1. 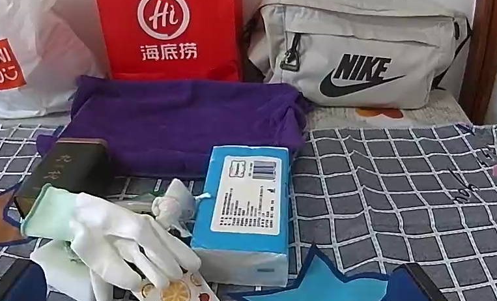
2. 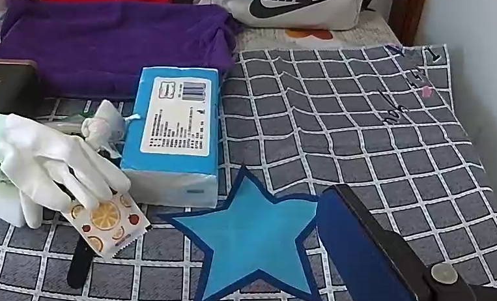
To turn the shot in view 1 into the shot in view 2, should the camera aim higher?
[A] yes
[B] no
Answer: B
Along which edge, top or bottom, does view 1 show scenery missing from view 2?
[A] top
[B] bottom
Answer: A
